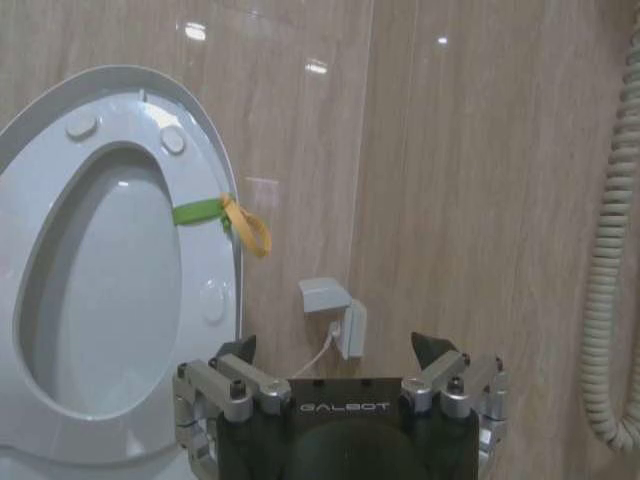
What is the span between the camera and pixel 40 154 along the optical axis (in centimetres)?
46.6

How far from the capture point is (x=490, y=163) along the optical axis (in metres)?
0.412

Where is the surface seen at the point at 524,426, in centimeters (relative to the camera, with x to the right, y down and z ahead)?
(21.5, 14.5, 33.8)

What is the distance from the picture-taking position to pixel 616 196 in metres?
0.237

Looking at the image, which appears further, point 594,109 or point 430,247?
point 430,247

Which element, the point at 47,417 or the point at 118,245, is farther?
the point at 118,245

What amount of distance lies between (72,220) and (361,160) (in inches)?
25.26

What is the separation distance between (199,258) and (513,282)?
1.383 ft

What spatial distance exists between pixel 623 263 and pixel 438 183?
0.293m

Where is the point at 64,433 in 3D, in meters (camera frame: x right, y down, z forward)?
(-0.339, 0.185, 0.415)

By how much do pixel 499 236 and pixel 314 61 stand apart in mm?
623

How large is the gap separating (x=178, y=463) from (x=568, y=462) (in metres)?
0.482

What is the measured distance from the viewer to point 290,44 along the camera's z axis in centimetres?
82.5

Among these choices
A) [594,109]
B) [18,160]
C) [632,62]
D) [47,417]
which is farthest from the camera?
[18,160]

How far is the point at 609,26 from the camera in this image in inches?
11.12

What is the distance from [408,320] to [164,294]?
42.0 cm

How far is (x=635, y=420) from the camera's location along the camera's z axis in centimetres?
22.6

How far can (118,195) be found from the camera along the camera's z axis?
518 mm

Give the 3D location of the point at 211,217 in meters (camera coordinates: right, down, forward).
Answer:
(-0.172, -0.032, 0.496)

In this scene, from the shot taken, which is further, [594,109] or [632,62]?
[594,109]

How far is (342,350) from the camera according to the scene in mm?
766

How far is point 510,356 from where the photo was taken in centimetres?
36.2

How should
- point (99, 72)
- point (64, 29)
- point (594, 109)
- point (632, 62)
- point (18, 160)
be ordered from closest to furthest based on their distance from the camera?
point (632, 62) → point (594, 109) → point (18, 160) → point (99, 72) → point (64, 29)
